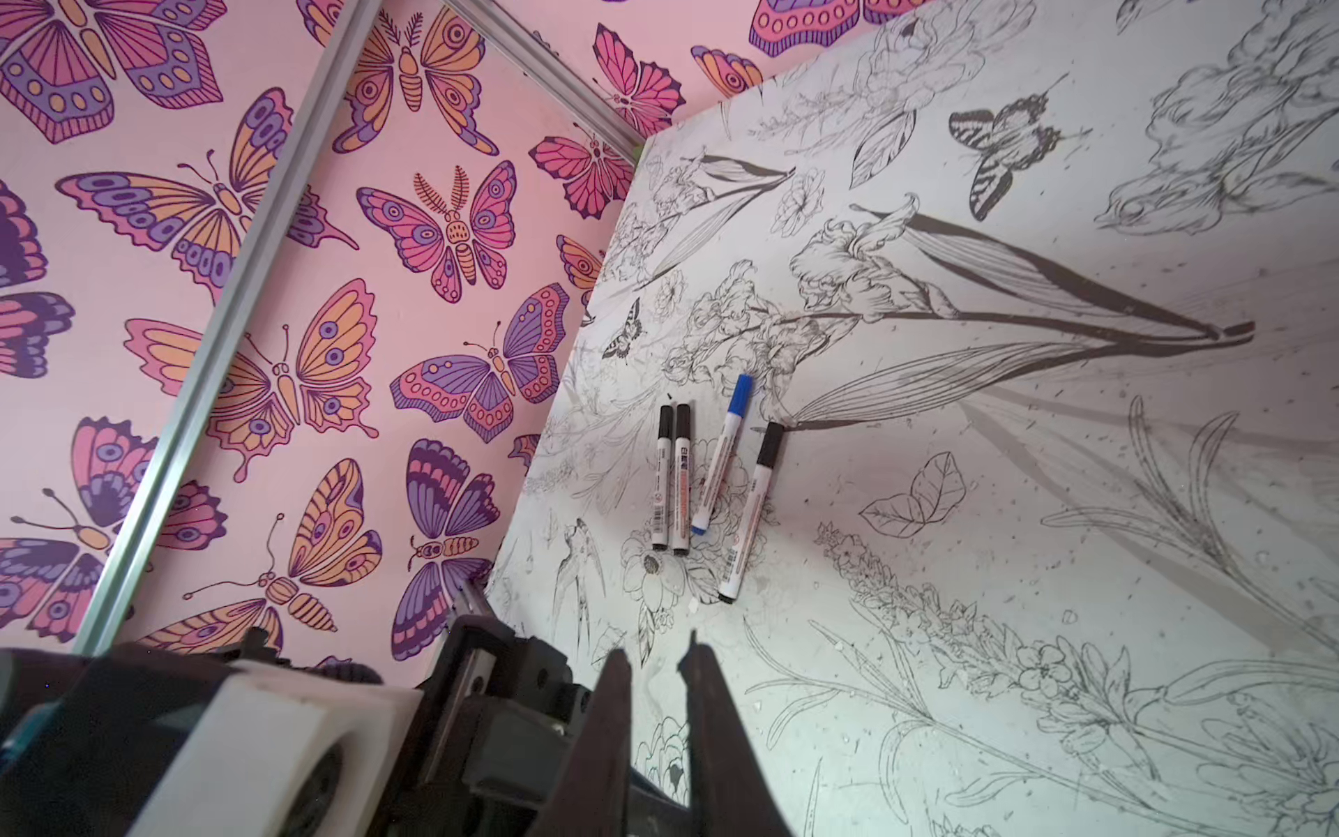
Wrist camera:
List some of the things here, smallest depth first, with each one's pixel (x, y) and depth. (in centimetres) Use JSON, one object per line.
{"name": "black capped marker", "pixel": [729, 589], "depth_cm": 35.9}
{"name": "blue capped marker", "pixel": [737, 409], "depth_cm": 41.4}
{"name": "black capped marker", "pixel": [681, 522], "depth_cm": 42.3}
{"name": "black capped marker", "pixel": [660, 525], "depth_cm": 44.3}

